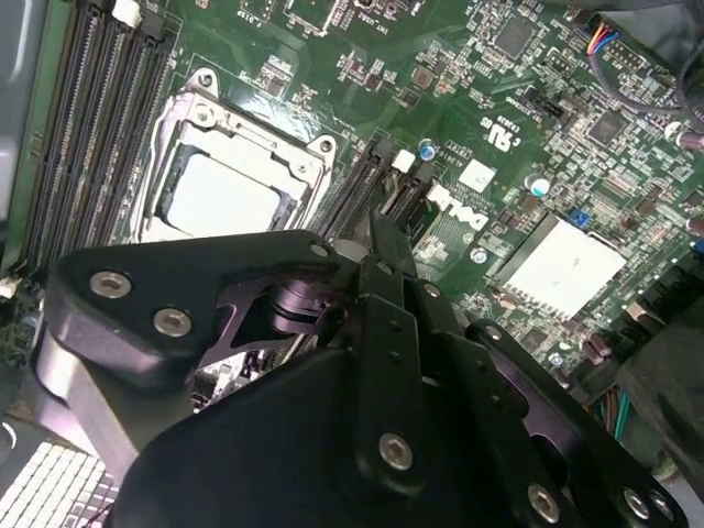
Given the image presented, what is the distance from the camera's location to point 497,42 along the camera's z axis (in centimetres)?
17.1

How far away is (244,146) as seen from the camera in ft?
0.61

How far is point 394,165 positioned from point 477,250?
6.9 centimetres

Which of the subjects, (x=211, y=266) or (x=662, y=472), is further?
(x=662, y=472)

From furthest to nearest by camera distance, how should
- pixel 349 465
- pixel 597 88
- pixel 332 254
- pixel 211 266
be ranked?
pixel 597 88
pixel 332 254
pixel 211 266
pixel 349 465

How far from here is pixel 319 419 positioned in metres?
0.07

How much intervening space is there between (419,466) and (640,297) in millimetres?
224

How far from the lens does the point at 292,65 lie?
0.18m

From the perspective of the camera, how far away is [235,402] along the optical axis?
0.222 ft

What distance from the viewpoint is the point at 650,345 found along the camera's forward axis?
213mm

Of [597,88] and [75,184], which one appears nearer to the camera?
[597,88]

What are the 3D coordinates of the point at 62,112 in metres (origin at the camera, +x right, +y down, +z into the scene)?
(-0.123, -0.063, 0.183)

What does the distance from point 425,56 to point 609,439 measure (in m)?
0.15

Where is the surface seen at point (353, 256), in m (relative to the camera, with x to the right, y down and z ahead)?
(0.001, -0.001, 0.134)

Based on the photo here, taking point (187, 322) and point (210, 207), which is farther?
point (210, 207)

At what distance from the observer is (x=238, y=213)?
0.20 m

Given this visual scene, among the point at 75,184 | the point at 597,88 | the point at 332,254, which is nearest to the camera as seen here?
the point at 332,254

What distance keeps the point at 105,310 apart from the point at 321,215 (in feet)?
0.47

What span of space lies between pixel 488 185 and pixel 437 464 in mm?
154

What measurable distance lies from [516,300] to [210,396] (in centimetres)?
18.8

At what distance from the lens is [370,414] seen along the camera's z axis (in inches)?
2.67

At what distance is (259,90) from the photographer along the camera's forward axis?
0.592 ft

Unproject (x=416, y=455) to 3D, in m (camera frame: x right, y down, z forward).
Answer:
(0.010, 0.029, 0.064)
